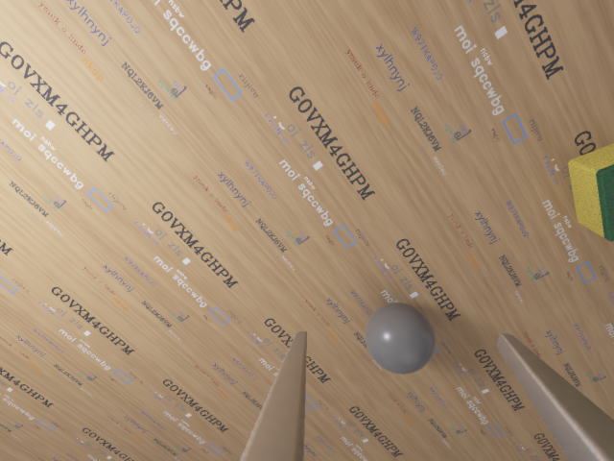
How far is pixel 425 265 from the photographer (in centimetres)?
30.7

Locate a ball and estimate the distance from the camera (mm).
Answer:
(400,338), 276 mm

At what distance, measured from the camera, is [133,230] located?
308mm

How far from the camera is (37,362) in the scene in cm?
38.7

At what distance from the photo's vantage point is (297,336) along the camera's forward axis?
11.3 centimetres

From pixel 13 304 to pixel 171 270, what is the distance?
0.598ft

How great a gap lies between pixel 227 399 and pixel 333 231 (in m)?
0.247

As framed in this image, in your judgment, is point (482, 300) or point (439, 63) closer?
point (439, 63)

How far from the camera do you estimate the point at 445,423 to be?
393 millimetres

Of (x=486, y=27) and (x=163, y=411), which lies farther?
(x=163, y=411)

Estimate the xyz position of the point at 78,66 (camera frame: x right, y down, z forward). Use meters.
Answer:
(-0.171, -0.122, 0.253)

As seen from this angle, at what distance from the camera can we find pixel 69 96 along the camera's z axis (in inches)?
10.31

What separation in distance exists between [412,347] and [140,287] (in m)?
0.260

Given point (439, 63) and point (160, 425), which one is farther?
point (160, 425)

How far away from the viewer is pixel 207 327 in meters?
0.351

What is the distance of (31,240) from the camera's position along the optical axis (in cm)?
31.9

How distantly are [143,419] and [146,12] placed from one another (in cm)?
43.6

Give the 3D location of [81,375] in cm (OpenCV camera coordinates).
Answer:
(-26.2, 16.7, 39.2)
